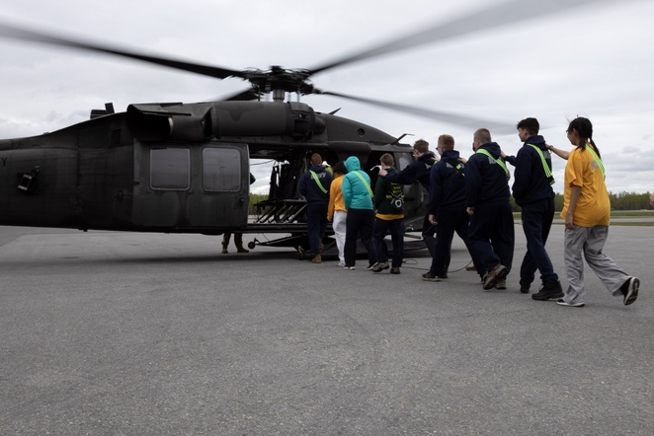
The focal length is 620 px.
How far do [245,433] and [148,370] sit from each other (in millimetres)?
1167

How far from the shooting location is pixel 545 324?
16.0ft

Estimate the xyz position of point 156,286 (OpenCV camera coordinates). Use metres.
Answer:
(-1.97, 0.79, 7.17)

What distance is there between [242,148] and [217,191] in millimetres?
911

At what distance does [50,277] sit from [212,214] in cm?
327

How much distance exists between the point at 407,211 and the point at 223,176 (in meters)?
3.59

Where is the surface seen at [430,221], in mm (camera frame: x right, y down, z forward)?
(1374, 42, 8215)

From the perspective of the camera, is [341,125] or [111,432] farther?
[341,125]

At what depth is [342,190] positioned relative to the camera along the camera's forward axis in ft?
31.1

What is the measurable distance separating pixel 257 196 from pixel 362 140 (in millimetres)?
5800

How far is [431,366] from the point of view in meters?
3.61

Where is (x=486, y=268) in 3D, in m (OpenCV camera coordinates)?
(1.80, 0.57, 6.95)

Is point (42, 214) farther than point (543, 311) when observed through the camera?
Yes

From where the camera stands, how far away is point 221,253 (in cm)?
1261

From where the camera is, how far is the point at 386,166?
8.80 metres

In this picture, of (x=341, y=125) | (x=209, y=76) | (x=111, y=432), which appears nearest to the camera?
(x=111, y=432)

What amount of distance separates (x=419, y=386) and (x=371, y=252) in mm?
6056

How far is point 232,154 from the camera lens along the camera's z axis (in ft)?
35.9

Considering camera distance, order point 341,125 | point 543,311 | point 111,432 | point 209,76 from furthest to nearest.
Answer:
point 341,125 → point 209,76 → point 543,311 → point 111,432

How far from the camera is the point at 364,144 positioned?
11968 millimetres

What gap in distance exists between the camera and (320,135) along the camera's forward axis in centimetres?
1164

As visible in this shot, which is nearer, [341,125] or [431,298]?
[431,298]

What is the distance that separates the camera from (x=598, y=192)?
581 centimetres
